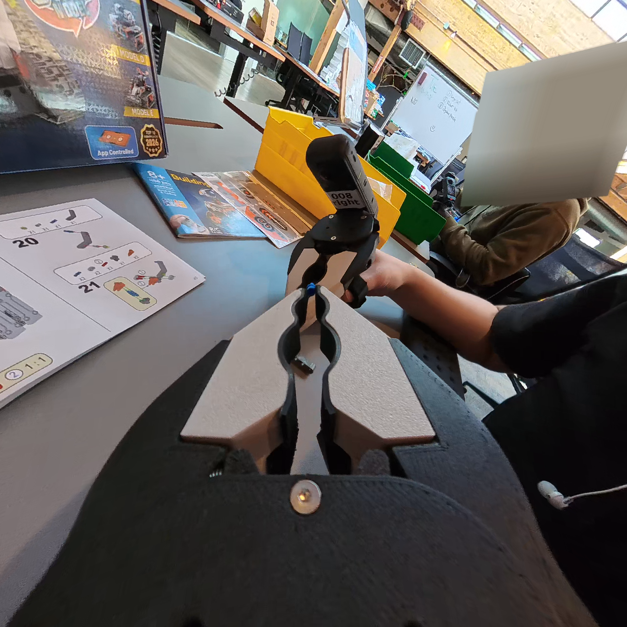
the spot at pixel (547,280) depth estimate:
106 centimetres
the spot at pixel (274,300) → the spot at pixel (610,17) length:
766 centimetres
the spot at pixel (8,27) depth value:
17 centimetres
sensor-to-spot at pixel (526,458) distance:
27 centimetres
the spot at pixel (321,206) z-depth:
49 centimetres
